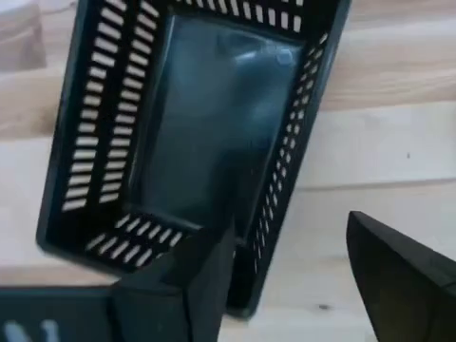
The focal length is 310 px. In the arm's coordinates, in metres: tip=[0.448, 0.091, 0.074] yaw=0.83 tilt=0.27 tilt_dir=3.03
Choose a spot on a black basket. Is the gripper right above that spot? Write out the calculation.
Black basket: pixel (196, 79)
Where the gripper would land: (301, 184)
Gap right in the image ≈ -0.062 m
Gap up in the image ≈ 0.062 m
Image right, in the arm's axes = (cos(yaw), sin(yaw)) = (cos(0.83), sin(0.83)) = (0.675, 0.738)
Image up, in the arm's axes = (-sin(yaw), cos(yaw)) = (-0.738, 0.675)
Move = gap right × image right + gap up × image up = -0.062 × (0.675, 0.738) + 0.062 × (-0.738, 0.675) = (-0.088, -0.004) m
Goal = tip + move = (0.448, 0.091) + (-0.088, -0.004) = (0.360, 0.087) m
Length of the move = √((-0.088)² + (-0.004)²) = 0.088 m
Lined up (within 0.02 m)? 0.088 ≥ 0.02, so no
